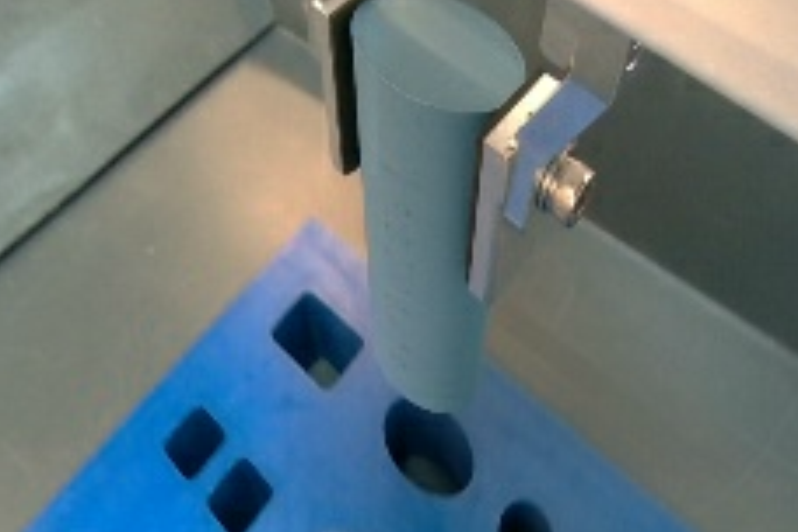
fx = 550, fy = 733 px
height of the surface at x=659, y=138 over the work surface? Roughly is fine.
about 6 centimetres
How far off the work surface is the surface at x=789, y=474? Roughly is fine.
about 0 centimetres
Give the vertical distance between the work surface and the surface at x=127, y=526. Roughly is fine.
about 5 centimetres
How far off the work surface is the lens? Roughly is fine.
about 27 centimetres
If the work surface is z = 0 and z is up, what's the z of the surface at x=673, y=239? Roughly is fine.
about 2 centimetres
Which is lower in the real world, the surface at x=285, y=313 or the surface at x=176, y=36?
the surface at x=176, y=36
